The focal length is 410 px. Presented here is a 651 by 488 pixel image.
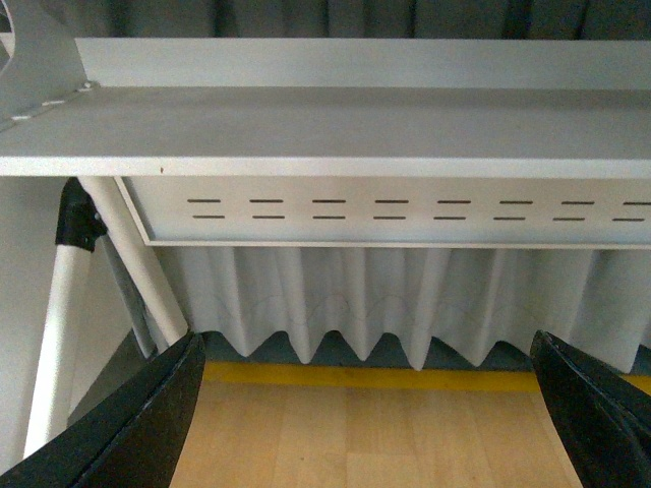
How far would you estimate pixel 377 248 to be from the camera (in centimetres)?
66.2

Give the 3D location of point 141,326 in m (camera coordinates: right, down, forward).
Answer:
(-0.332, 0.139, 0.731)

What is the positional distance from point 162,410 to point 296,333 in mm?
692

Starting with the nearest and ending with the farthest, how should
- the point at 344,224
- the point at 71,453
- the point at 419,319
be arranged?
1. the point at 71,453
2. the point at 344,224
3. the point at 419,319

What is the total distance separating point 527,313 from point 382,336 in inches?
10.47

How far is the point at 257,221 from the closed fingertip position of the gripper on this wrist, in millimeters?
509

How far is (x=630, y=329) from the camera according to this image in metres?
0.645

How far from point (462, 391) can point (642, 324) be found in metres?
0.312

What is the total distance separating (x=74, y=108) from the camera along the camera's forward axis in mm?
434

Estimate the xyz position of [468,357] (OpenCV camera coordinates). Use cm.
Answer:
(27.2, 20.4, 76.9)

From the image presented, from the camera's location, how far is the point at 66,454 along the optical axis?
63mm

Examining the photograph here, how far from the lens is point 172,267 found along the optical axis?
701 mm

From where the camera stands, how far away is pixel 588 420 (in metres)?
0.080

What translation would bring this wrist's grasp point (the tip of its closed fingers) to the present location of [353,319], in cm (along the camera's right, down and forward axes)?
(4.3, 10.6, 63.8)

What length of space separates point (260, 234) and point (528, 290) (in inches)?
18.64

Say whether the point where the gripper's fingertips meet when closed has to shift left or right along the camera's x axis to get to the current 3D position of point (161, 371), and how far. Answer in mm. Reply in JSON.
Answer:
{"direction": "left", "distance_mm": 42}

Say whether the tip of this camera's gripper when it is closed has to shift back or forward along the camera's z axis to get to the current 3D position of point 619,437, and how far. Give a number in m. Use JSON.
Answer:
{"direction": "back", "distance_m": 0.029}

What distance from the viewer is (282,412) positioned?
737 mm

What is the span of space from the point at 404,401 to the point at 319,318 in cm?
21.8

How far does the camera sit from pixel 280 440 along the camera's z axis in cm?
69.5

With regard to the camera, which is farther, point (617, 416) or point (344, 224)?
point (344, 224)

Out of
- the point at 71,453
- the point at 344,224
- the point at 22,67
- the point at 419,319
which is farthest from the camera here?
the point at 419,319

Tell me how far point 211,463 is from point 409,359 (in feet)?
1.290

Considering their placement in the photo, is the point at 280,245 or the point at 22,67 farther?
the point at 280,245

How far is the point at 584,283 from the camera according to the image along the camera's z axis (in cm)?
64.0

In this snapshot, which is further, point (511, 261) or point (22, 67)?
point (511, 261)

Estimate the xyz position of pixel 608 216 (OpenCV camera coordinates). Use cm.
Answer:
(41.5, -5.0, 58.8)
